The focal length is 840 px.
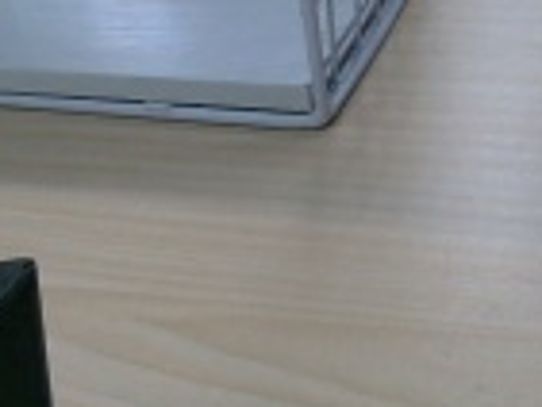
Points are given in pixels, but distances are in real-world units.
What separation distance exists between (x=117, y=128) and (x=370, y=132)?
0.283 feet

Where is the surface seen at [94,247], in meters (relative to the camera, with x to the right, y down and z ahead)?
(-0.048, 0.012, 0.233)

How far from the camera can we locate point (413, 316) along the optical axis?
19.1cm

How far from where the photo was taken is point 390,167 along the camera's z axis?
0.243 m

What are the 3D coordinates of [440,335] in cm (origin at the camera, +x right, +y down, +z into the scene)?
(3.8, 3.0, 18.5)

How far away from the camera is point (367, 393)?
17.5cm

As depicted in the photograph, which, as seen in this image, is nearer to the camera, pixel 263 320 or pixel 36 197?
pixel 263 320

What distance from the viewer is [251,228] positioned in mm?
229

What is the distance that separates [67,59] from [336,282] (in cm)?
16.2

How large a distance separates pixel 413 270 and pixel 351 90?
3.67 inches

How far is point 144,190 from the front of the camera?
25.2cm

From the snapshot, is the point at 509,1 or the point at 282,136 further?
the point at 509,1

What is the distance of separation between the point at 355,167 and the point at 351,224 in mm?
28

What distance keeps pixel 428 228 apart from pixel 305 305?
1.62 inches

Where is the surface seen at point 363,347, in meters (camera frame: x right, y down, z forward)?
(0.021, 0.032, 0.186)

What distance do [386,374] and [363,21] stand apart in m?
0.157

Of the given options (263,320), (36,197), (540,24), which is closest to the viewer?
(263,320)

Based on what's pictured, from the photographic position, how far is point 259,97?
0.265 meters

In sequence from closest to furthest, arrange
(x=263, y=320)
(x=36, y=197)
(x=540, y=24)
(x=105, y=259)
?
(x=263, y=320) → (x=105, y=259) → (x=36, y=197) → (x=540, y=24)

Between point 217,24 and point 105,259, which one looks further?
point 217,24

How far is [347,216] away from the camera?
227 mm

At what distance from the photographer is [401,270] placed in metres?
0.205

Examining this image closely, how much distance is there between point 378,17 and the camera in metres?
0.315
